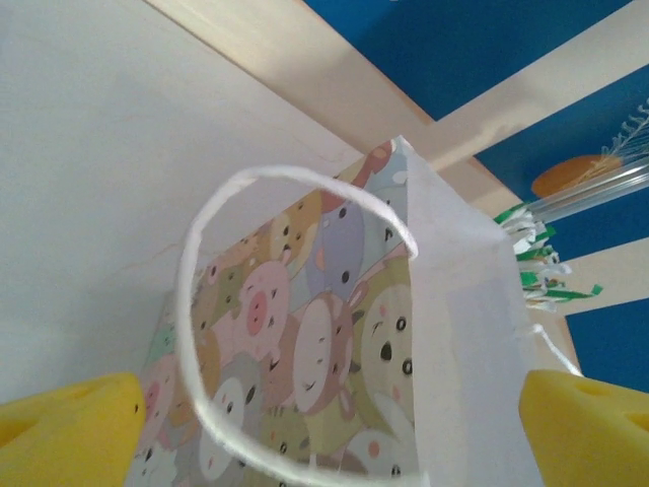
[INFO] extra depth of the point at x=194, y=33 over the point at x=410, y=341: 14.6 inches
[INFO] camera-to-bag at pixel x=335, y=335 distance: 6.7 inches
[INFO] the point at x=22, y=117 compared to the point at x=534, y=199, nearer: the point at x=22, y=117
[INFO] sensor-to-point at x=23, y=386 distance: 10.6 inches
[INFO] distance to the point at x=290, y=417 minus distance to the point at x=41, y=405: 3.9 inches
[INFO] real distance the bag at pixel x=335, y=335 to the point at x=534, y=199: 33.6 inches
